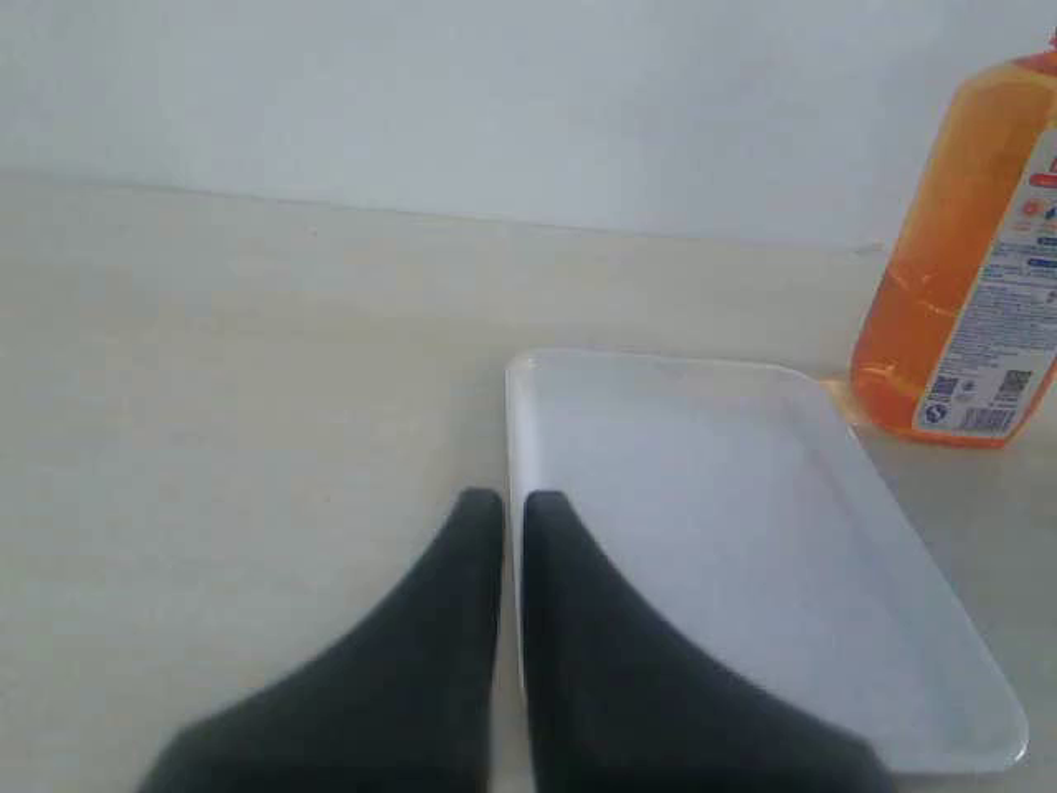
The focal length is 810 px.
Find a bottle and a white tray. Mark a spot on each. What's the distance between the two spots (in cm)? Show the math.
Bottle: at (952, 362), depth: about 44.3 cm
White tray: at (720, 479), depth: about 42.4 cm
Gap in the image plane: about 14.2 cm
Depth gap = 44.3 - 42.4 = 1.9 cm
Total distance = sqrt(gap in the image plane^2 + depth gap^2) = sqrt(14.2^2 + 1.9^2) = 14.3 cm
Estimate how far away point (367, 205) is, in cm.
67.2
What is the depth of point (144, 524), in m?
0.358
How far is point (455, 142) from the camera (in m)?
0.644
